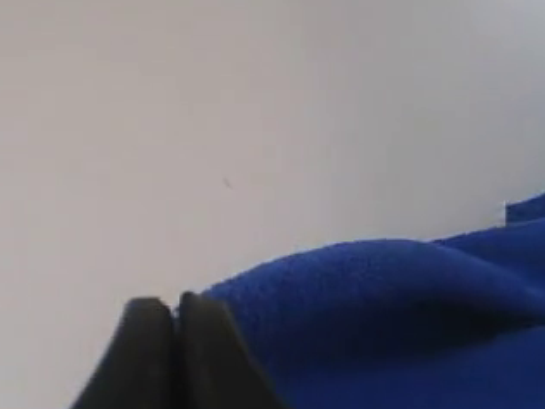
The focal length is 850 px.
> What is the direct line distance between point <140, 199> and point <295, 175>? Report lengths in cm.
Best guess: 9.3 cm.
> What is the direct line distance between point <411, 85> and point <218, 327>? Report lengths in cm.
Best guess: 44.5 cm.
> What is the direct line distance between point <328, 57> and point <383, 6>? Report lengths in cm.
Best guess: 5.2 cm.
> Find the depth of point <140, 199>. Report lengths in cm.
50.2 cm.
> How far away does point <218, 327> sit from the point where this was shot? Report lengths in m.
Around 0.104 m.
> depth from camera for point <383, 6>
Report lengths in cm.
That's 55.0 cm.
